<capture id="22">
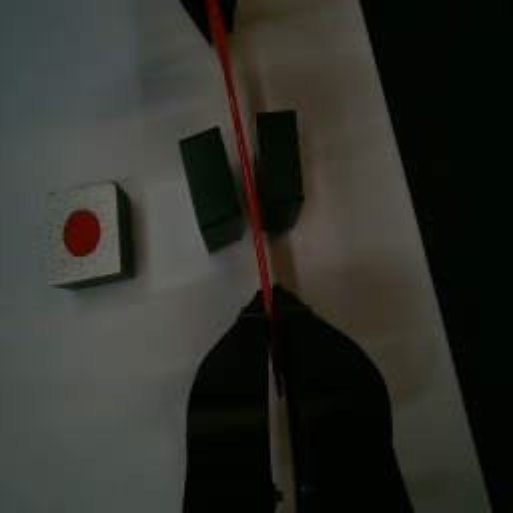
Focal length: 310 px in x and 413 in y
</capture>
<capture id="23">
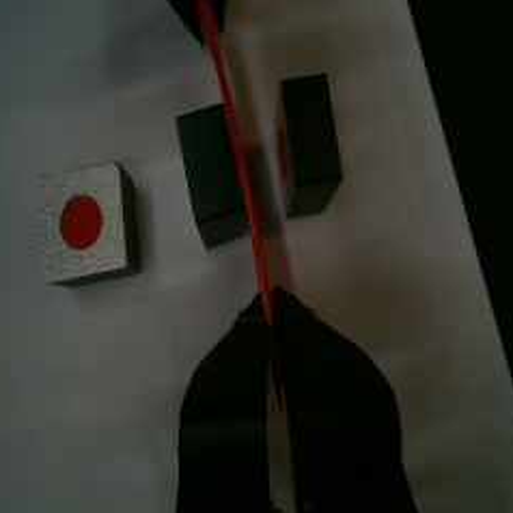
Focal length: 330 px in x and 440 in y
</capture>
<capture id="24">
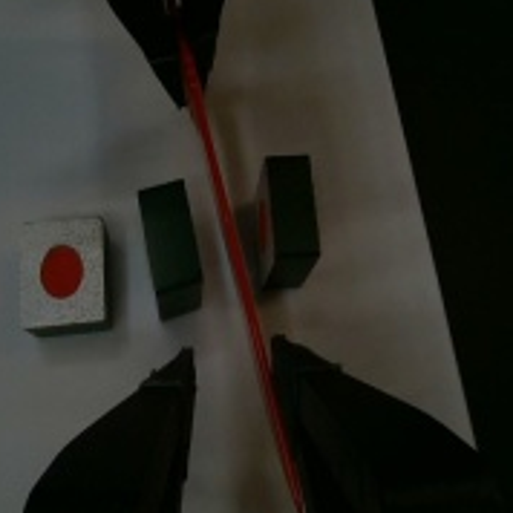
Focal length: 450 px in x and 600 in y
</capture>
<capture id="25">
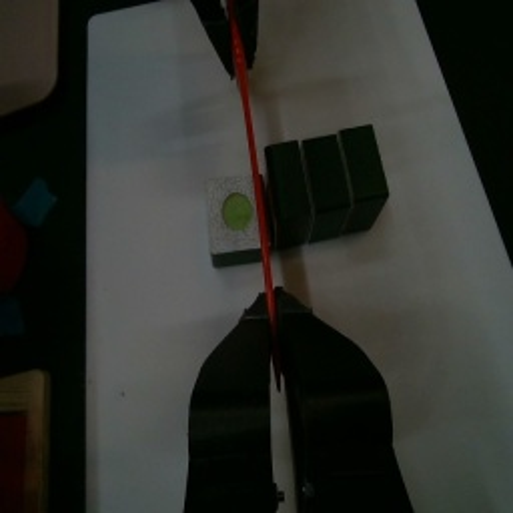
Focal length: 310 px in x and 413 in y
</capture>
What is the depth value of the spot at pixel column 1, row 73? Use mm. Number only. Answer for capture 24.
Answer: 239
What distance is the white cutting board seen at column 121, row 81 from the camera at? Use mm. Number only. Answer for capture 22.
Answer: 201
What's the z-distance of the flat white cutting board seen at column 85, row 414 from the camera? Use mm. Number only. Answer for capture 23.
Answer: 157
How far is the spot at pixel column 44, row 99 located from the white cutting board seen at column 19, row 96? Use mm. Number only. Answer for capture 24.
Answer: 14
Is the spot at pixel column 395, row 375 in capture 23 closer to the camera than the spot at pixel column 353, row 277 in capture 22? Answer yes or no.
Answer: Yes.
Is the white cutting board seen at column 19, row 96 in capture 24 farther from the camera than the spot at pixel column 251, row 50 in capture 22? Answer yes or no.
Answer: Yes.
